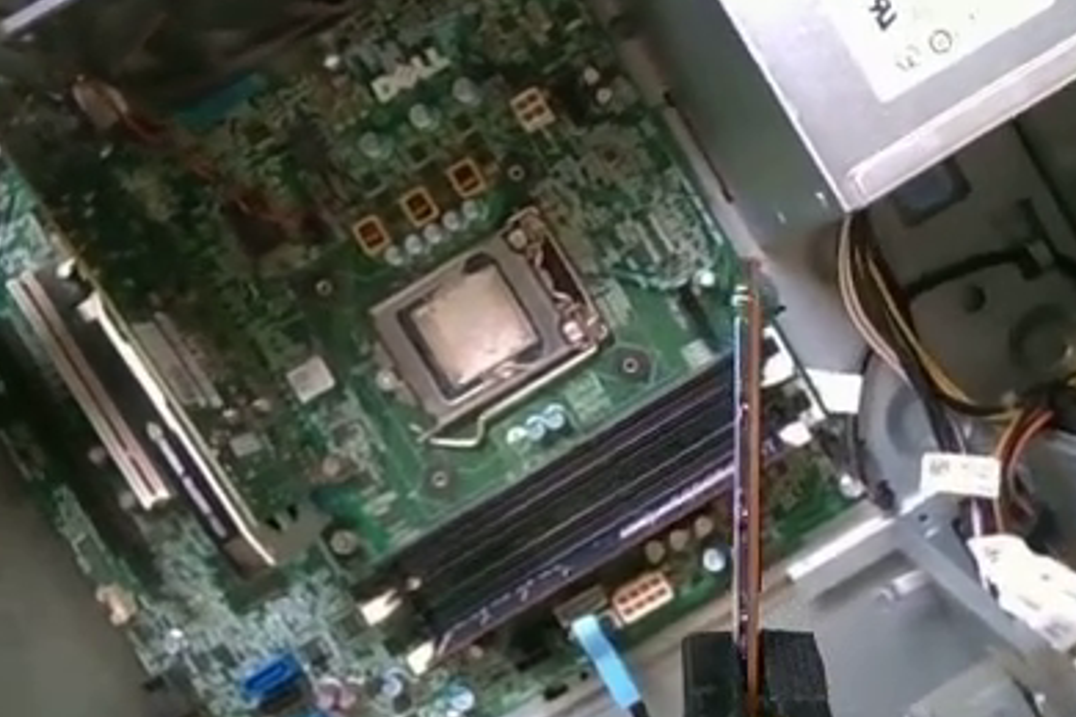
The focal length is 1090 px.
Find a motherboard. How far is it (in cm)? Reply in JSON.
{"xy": [343, 348], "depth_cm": 36.5}
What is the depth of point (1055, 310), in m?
0.38
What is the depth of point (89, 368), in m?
0.35
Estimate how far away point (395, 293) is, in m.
0.36
